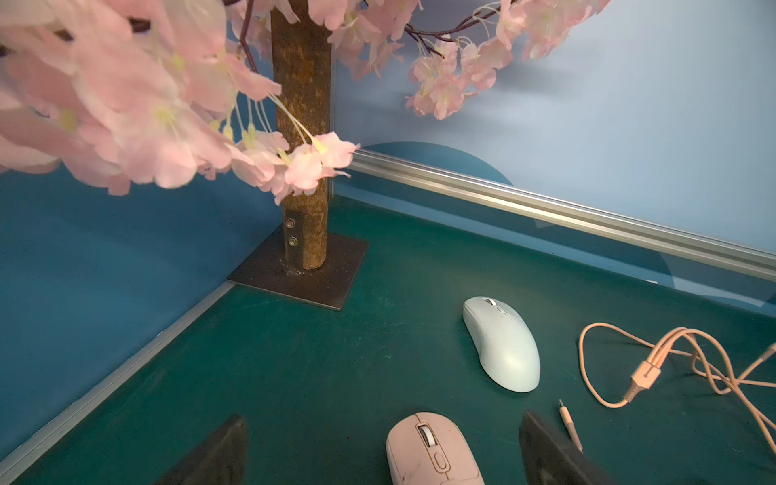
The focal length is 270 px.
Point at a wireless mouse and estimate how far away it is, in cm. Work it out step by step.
Position in the image: (502, 337)
Endpoints: (478, 353), (530, 332)
Apparent size = sqrt((530 - 478)^2 + (353 - 332)^2) = 56 px
True size: about 5.8 cm
Depth = focal length * true size / apparent size = 270 * 5.8 / 56 = 28.0 cm
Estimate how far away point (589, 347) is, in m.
0.311
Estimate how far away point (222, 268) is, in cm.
33.3
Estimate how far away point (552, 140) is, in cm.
42.0
